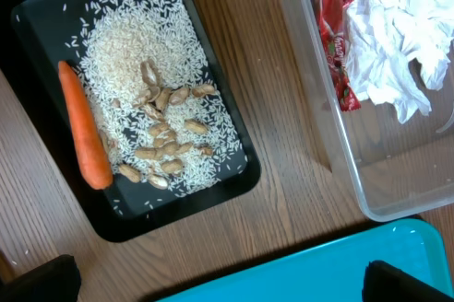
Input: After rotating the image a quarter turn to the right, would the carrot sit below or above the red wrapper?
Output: above
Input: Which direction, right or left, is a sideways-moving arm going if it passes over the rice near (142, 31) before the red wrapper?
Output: right
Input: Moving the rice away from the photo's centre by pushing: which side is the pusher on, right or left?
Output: right
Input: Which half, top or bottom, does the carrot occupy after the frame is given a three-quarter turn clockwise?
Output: bottom
